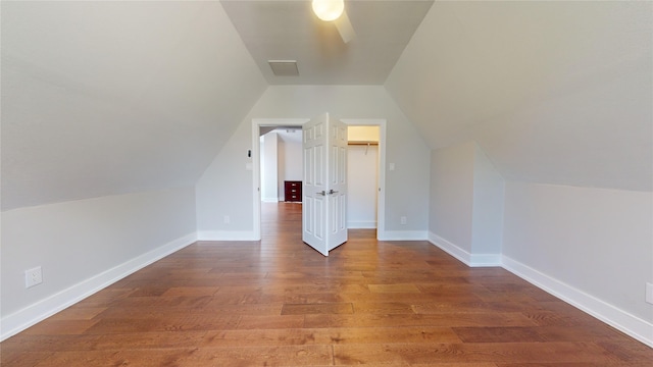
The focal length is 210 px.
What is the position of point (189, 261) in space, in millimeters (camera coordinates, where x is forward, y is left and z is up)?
(2730, 1767, -1005)

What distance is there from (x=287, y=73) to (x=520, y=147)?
2920 millimetres

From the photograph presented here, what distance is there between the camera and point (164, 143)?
239 centimetres

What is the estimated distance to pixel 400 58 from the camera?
8.72 ft

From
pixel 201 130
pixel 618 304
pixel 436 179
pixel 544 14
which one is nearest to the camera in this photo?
pixel 544 14

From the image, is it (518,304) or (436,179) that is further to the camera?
(436,179)

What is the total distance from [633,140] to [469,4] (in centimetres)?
139

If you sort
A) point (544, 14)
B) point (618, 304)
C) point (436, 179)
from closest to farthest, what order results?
point (544, 14)
point (618, 304)
point (436, 179)

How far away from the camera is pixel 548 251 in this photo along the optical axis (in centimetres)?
209

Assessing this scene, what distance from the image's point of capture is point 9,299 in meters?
1.50

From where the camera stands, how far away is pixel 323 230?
9.83ft

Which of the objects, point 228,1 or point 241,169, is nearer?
point 228,1

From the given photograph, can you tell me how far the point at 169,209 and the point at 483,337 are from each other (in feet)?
12.2

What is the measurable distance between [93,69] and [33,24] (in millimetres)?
324

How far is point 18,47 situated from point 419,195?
4157 millimetres

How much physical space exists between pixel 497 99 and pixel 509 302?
1.81 metres

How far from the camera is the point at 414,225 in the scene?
363 centimetres

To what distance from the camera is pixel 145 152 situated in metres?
2.25

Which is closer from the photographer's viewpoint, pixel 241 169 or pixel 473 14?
pixel 473 14

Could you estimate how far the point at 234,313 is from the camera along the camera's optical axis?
5.65 ft

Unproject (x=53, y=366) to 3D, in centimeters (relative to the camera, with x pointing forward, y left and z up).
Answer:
(126, 163, -109)

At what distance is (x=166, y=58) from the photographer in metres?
1.77

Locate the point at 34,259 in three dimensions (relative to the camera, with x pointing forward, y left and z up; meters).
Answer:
(1.64, 2.26, -0.59)
